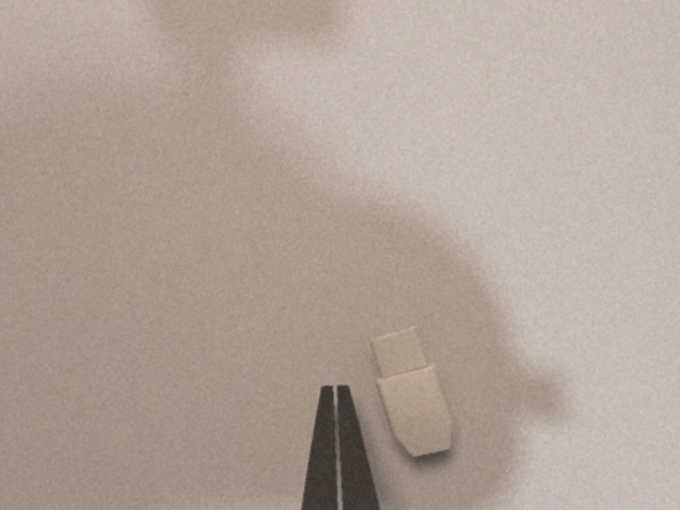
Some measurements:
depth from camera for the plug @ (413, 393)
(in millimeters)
112 mm.

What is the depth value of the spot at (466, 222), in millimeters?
118 mm.

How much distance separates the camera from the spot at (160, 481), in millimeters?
143 mm.

